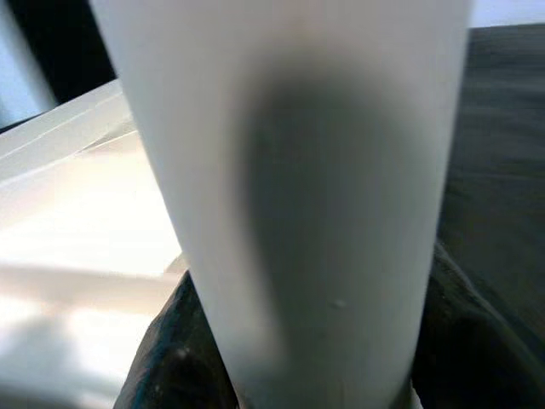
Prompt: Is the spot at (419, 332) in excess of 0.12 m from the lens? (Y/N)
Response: N.

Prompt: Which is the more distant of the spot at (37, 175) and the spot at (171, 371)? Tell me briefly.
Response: The spot at (37, 175).

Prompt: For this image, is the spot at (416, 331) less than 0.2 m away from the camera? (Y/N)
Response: Y.

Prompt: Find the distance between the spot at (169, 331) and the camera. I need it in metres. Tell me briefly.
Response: About 0.060 m.

